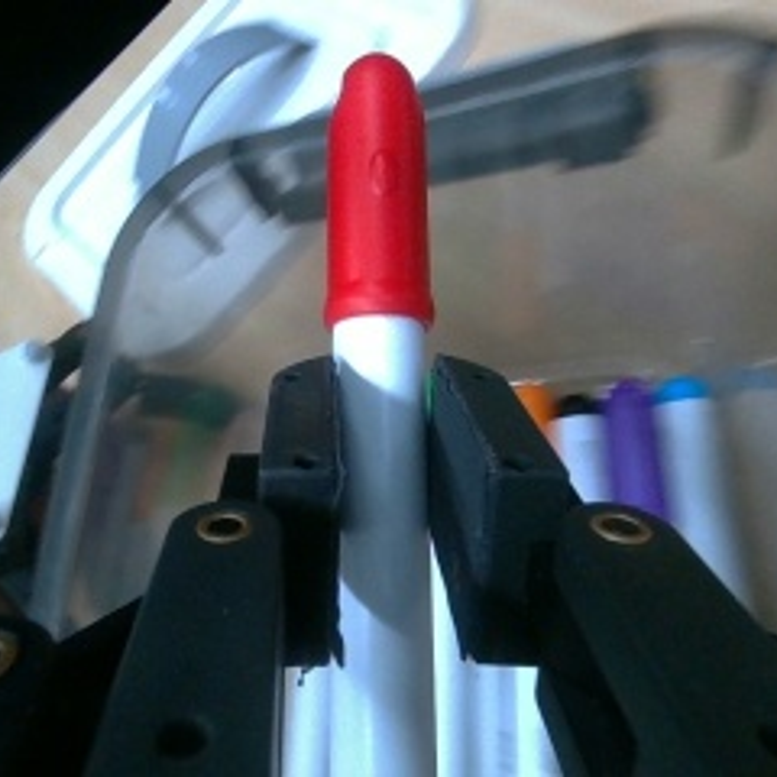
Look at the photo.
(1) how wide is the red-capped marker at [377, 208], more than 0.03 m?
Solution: no
